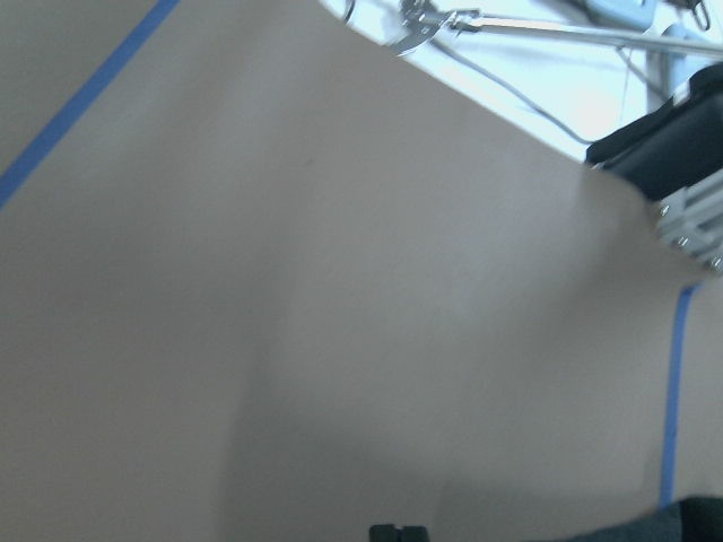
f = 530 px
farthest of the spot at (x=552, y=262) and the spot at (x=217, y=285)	The spot at (x=552, y=262)
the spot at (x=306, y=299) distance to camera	270 millimeters
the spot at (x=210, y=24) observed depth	306 millimeters
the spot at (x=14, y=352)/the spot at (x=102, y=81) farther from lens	The spot at (x=102, y=81)
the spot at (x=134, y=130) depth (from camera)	269 millimeters
